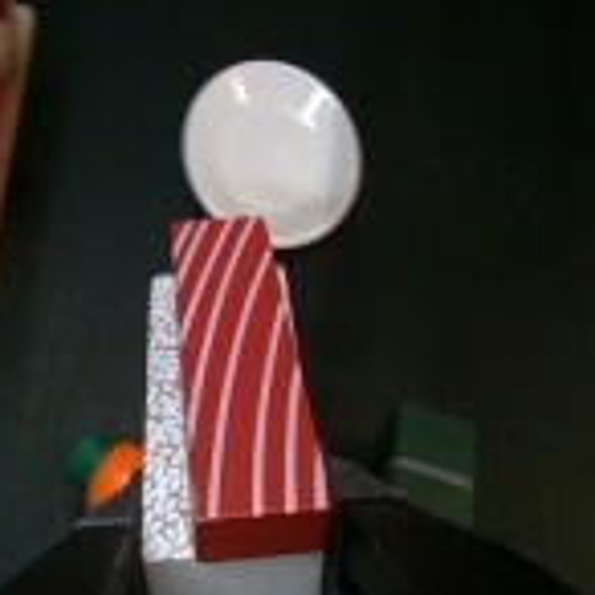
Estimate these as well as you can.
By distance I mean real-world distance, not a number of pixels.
<question>Let me check the distance from the spot at pixel [389, 87] to the spot at pixel [401, 389].</question>
<answer>The distance is about 14.4 centimetres.</answer>
<question>The spot at pixel [22, 478] or the spot at pixel [91, 250], farther from camera?</question>
<answer>Looks like the spot at pixel [91, 250].</answer>
<question>Compute the depth of the spot at pixel [401, 389] in camera coordinates.</question>
<answer>Maybe 32.1 centimetres.</answer>
<question>How much farther from the camera is the spot at pixel [438, 83] than the spot at pixel [87, 413]?</question>
<answer>The spot at pixel [438, 83] is 11.3 centimetres farther back.</answer>
